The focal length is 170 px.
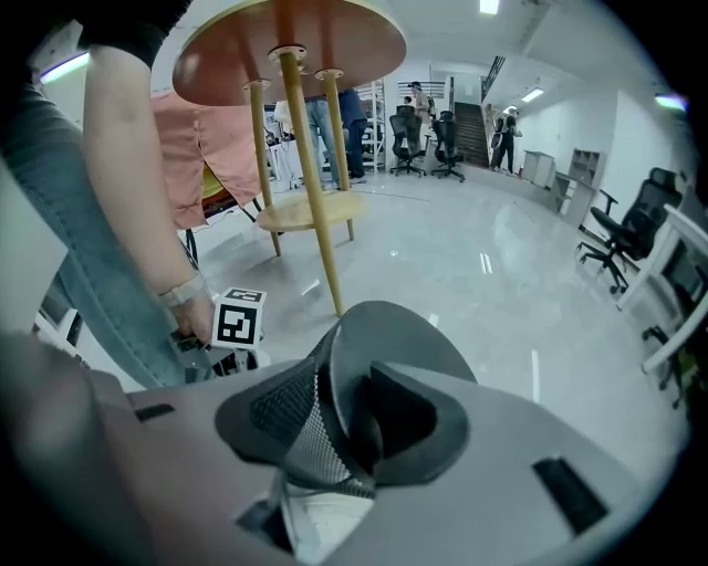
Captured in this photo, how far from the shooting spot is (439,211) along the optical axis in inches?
45.16

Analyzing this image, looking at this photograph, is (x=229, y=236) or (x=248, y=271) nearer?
(x=248, y=271)

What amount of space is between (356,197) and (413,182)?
6.350 feet

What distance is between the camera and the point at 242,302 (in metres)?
0.208

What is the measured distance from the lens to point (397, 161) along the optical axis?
8.786 ft

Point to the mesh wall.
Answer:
(299, 441)

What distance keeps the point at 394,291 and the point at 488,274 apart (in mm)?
460

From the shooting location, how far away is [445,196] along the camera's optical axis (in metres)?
1.488

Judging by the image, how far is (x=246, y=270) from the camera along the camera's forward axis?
75.1cm

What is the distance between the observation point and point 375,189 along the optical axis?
1685mm

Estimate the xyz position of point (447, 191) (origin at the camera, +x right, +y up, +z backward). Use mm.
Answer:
(1188, 1056, -1629)

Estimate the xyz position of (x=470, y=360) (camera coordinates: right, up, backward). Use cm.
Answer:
(34.6, -21.8, -37.3)

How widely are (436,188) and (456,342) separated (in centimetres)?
202.0

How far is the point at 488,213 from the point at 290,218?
1620mm

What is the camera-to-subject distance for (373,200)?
4.542 ft

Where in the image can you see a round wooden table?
(294, 39)

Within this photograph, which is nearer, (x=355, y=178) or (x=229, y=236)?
(x=229, y=236)

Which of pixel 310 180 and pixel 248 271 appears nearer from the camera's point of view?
pixel 310 180

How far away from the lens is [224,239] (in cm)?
105.9
